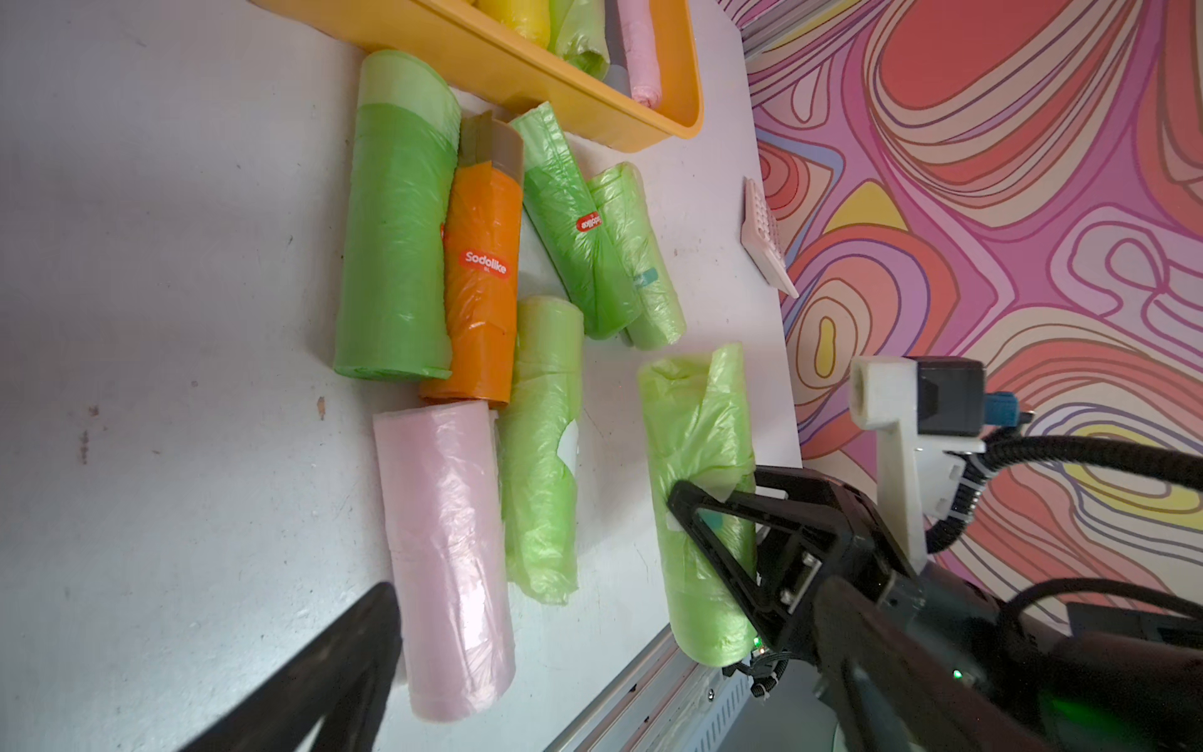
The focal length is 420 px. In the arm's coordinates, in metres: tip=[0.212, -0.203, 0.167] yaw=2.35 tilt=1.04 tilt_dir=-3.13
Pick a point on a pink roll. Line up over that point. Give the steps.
Pink roll: pixel (432, 442)
Spot straight below the gripper: (345, 535)
Gap right in the picture: about 0.016 m
Gap up in the picture: about 0.039 m
Picture right, in the arm's axes = (cos(yaw), sin(yaw)) = (cos(2.35), sin(2.35)) = (-0.703, 0.711)
Picture up, in the arm's axes = (-sin(yaw), cos(yaw)) = (-0.711, -0.703)
Move = gap right * picture right + gap up * picture up = 0.016 * (-0.703, 0.711) + 0.039 * (-0.711, -0.703) = (-0.039, -0.016) m
New position = tip + move = (0.212, -0.203) + (-0.039, -0.016) = (0.173, -0.219) m
Distance to move = sqrt((-0.039)^2 + (-0.016)^2) = 0.042 m
Lined up before the move (within 0.02 m)? 0.042 >= 0.02, so no
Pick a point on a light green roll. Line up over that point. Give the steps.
Light green roll: pixel (616, 189)
Spot straight below the gripper: (345, 535)
Gap right in the picture: about 0.137 m
Gap up in the picture: about 0.213 m
Picture right, in the arm's axes = (cos(yaw), sin(yaw)) = (cos(2.35), sin(2.35)) = (-0.703, 0.711)
Picture up, in the arm's axes = (-sin(yaw), cos(yaw)) = (-0.711, -0.703)
Move = gap right * picture right + gap up * picture up = 0.137 * (-0.703, 0.711) + 0.213 * (-0.711, -0.703) = (-0.248, -0.052) m
New position = tip + move = (0.212, -0.203) + (-0.248, -0.052) = (-0.036, -0.255) m
Distance to move = sqrt((-0.248)^2 + (-0.052)^2) = 0.253 m
Lined up before the move (within 0.02 m)? 0.253 >= 0.02, so no
